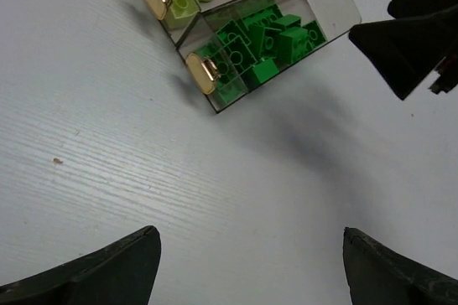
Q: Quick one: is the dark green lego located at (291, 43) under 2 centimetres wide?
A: No.
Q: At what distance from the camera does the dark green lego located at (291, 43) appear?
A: Approx. 36.5 centimetres.
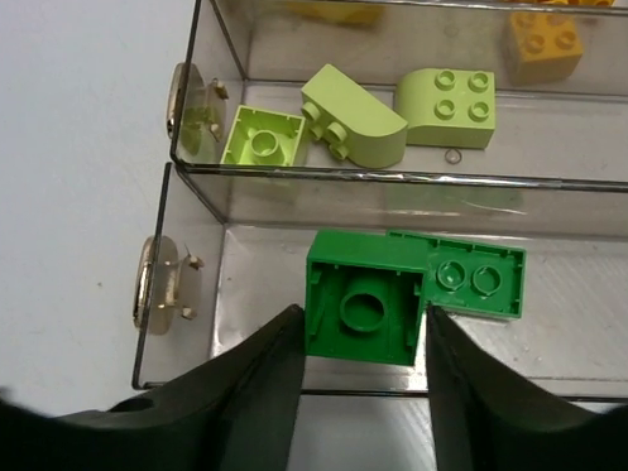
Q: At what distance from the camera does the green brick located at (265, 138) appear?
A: Approx. 22.8 centimetres.
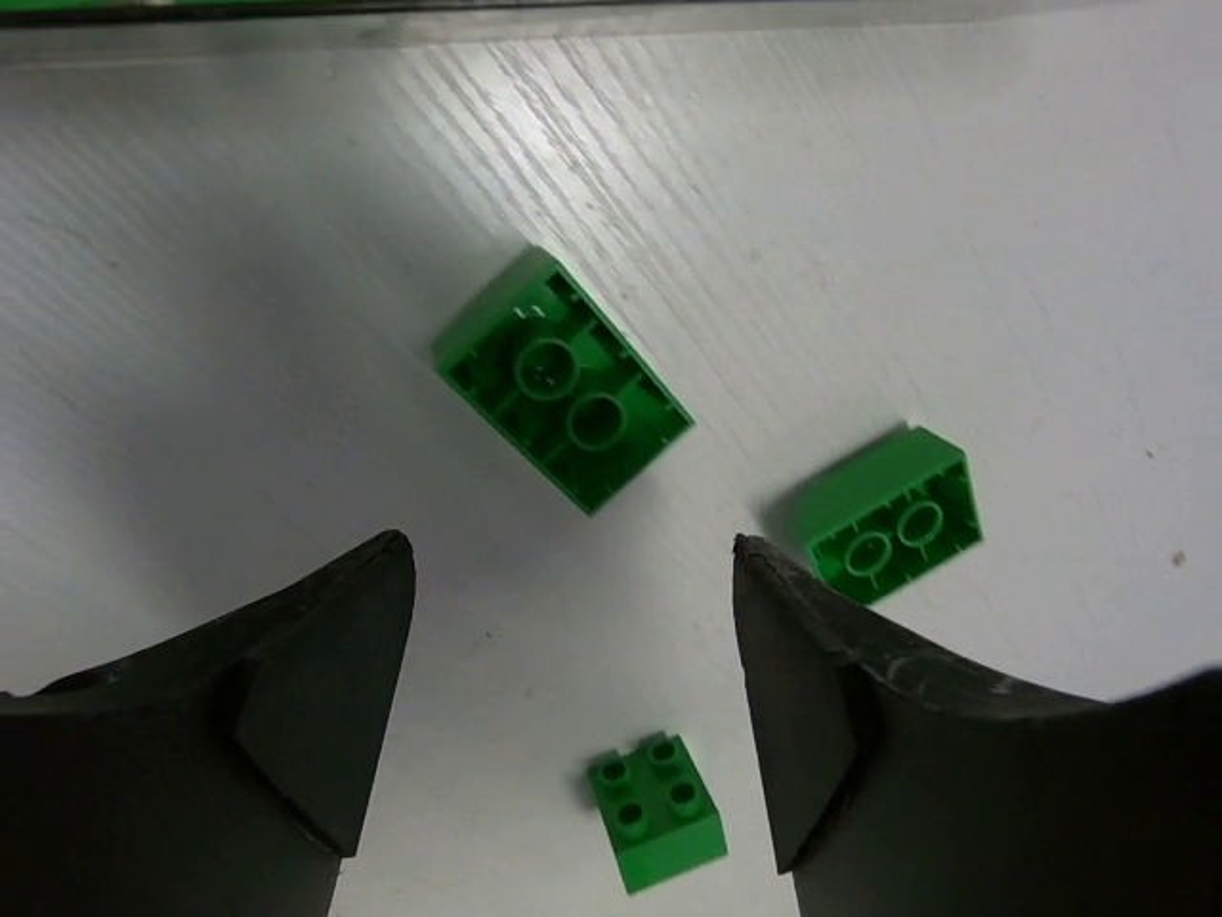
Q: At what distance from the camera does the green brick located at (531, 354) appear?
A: Approx. 15.1 centimetres.
